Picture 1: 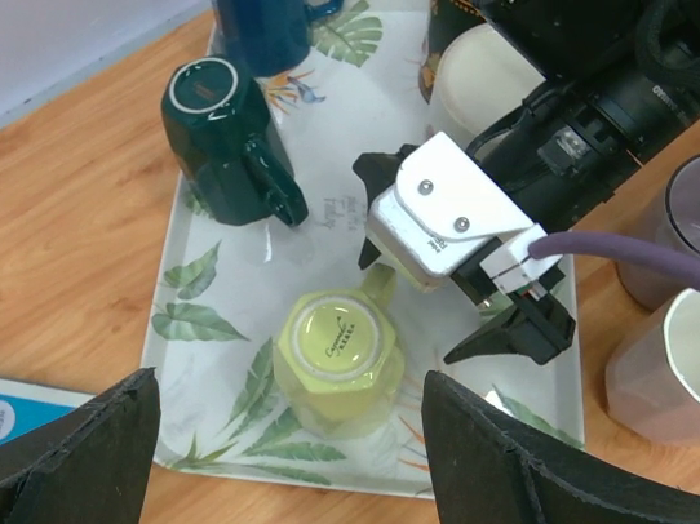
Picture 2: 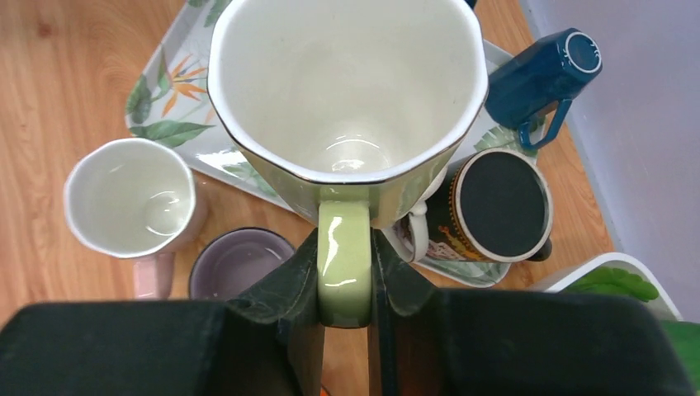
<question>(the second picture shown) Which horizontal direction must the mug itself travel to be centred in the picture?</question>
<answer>right</answer>
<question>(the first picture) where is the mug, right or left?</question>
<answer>left</answer>
